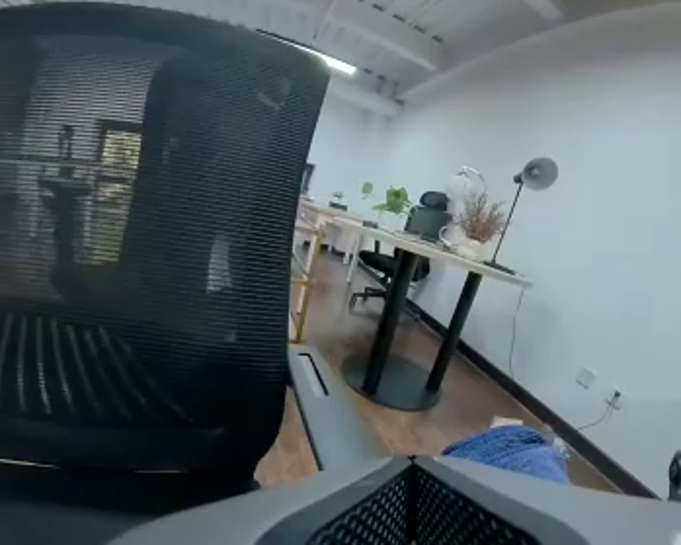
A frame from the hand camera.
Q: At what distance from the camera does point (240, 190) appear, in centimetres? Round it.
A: 28 cm
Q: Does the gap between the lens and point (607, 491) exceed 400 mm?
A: yep
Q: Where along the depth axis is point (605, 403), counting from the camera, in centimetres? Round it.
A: 99 cm
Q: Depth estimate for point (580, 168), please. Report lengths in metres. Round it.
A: 1.40 m
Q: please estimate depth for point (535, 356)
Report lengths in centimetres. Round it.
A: 146 cm
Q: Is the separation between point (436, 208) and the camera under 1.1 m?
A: nope
